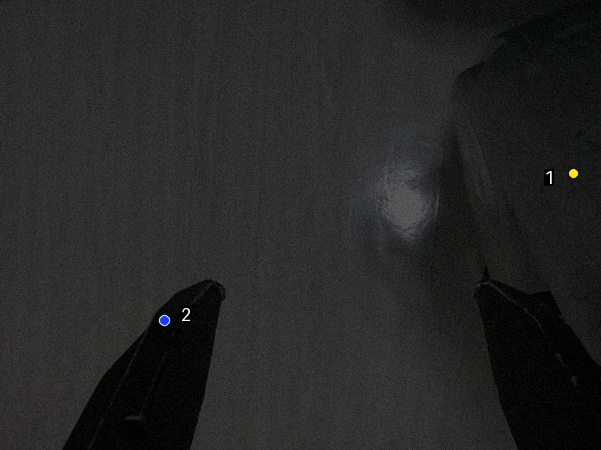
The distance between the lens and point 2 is 3in.
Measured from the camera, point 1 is 4in away.
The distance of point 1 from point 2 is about 4in.
